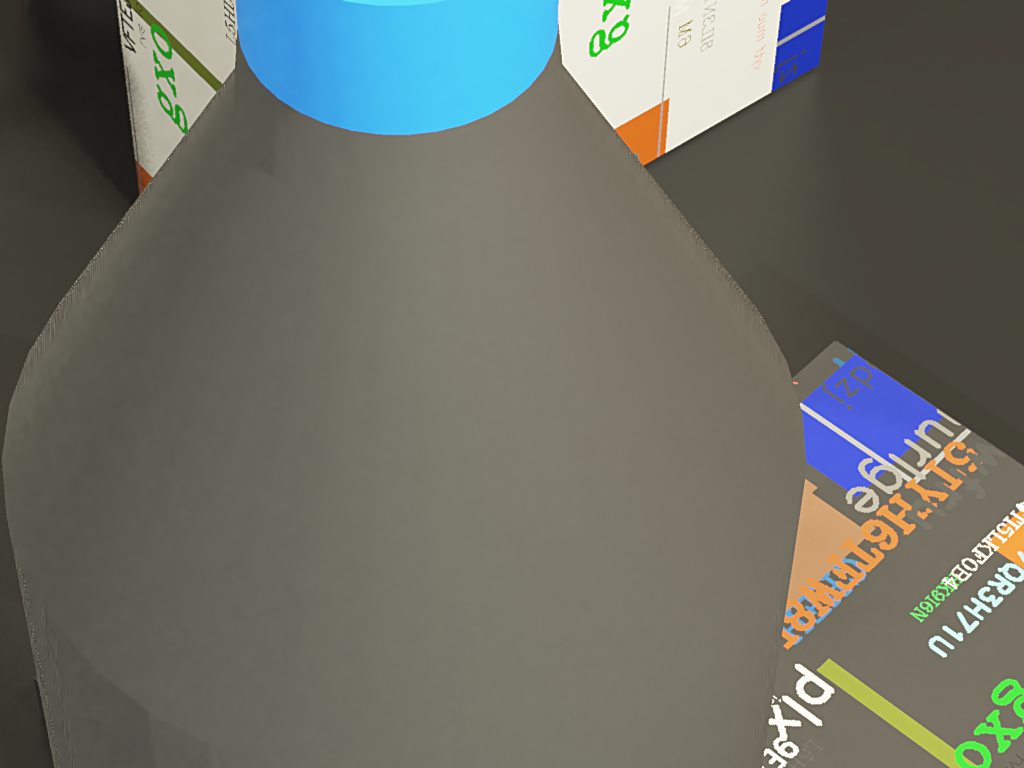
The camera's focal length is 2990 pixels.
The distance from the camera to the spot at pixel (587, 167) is 28.9cm.
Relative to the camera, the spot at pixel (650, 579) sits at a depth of 30.2cm.
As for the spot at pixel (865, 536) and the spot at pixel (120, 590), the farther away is the spot at pixel (865, 536).
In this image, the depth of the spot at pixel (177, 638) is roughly 30.1cm.
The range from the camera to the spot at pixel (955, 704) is 55.0cm.
